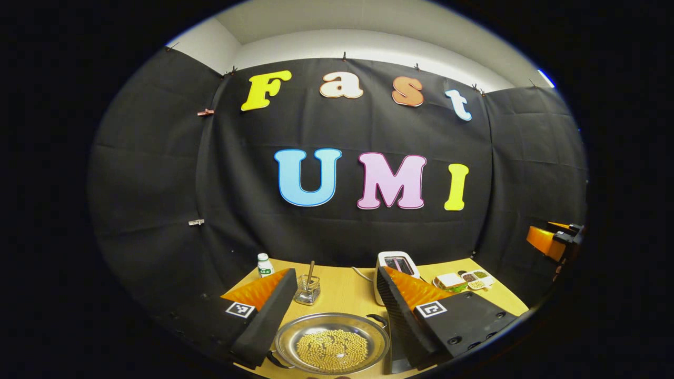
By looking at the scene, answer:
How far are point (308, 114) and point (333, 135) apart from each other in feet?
0.608

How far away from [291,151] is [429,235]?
0.847m

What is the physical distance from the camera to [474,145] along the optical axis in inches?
28.74

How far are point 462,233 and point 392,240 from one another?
17.60 inches

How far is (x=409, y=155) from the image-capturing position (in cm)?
75.2

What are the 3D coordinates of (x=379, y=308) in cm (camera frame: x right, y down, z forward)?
(14.6, 44.8, 43.2)

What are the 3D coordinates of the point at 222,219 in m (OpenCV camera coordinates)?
(-0.637, 0.171, 0.776)

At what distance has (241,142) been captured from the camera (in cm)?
76.4

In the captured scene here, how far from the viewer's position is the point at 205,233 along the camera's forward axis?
0.771 metres

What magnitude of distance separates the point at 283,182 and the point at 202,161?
0.566m

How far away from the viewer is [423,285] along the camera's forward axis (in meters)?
0.090

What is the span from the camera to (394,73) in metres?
0.743

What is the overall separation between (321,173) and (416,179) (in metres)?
0.460

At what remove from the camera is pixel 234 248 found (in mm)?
785

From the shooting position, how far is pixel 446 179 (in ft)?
2.441

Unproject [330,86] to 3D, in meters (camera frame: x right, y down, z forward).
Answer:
(-0.033, -0.661, 0.752)

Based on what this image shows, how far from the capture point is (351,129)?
2.503 feet

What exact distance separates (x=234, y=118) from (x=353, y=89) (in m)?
0.699
